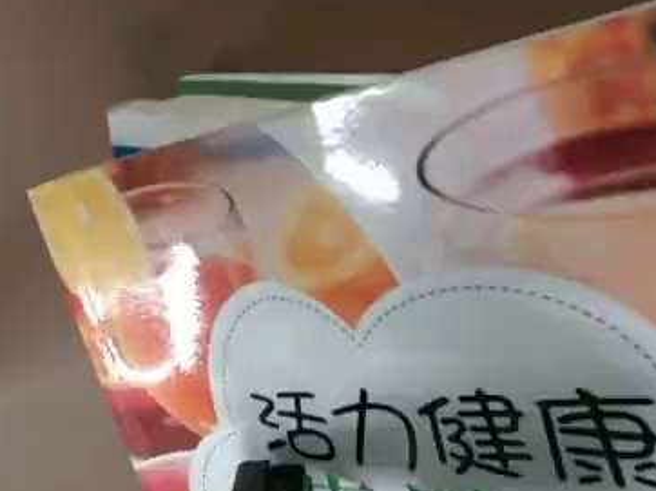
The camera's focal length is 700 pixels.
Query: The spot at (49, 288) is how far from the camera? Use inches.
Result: Roughly 10.2 in
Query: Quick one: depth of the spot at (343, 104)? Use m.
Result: Roughly 0.115 m
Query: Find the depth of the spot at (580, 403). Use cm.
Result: Roughly 11.5 cm
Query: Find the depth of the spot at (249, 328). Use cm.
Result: Roughly 13.8 cm
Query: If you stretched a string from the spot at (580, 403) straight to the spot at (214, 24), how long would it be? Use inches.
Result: Roughly 5.2 in
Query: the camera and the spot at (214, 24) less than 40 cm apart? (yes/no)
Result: Yes
